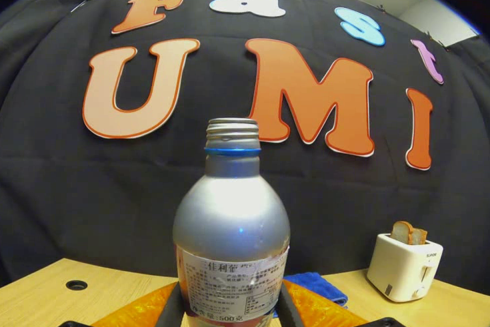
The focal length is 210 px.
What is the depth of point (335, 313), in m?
0.08
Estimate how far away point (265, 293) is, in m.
0.10
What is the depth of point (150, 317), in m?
0.09
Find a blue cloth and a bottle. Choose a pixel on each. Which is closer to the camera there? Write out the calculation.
Blue cloth: pixel (308, 279), depth ≈ 46.3 cm
Bottle: pixel (231, 221), depth ≈ 8.7 cm
Depths: 8.7 < 46.3
Closer to the camera: bottle
